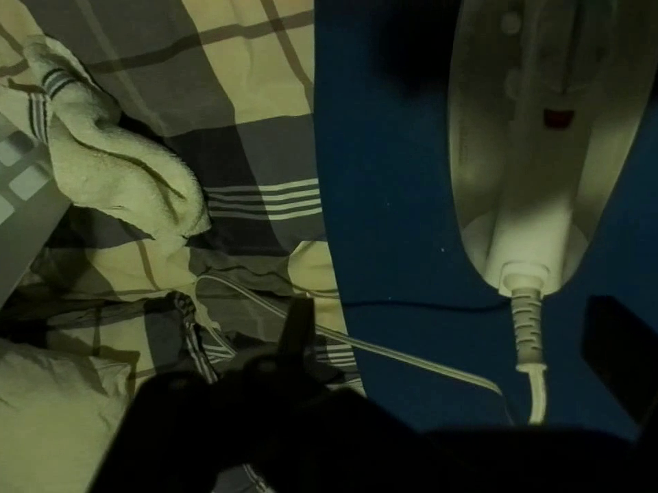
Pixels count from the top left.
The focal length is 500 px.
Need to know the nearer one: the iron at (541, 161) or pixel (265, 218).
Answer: the iron at (541, 161)
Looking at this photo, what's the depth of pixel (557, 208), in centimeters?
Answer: 23.6 centimeters
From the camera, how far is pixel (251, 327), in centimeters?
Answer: 61.5 centimeters
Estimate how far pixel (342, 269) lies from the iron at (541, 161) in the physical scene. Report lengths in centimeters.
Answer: 26.9 centimeters
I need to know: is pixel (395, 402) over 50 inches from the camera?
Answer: no
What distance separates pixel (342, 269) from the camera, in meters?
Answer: 0.477 meters
